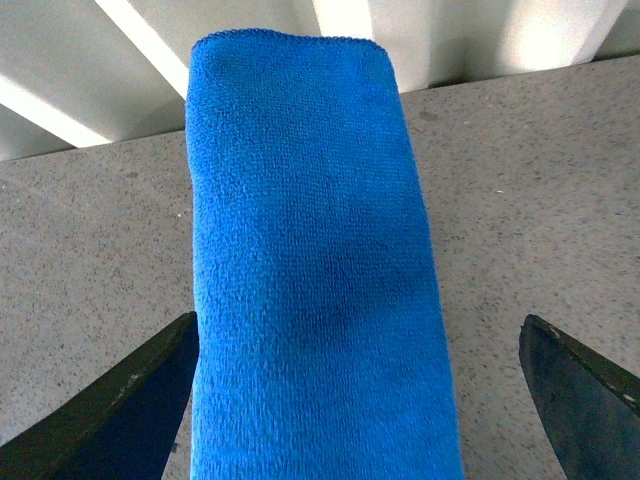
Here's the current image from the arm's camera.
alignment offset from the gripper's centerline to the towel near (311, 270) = left 0.012m, down 0.020m
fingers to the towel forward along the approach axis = 0.058m
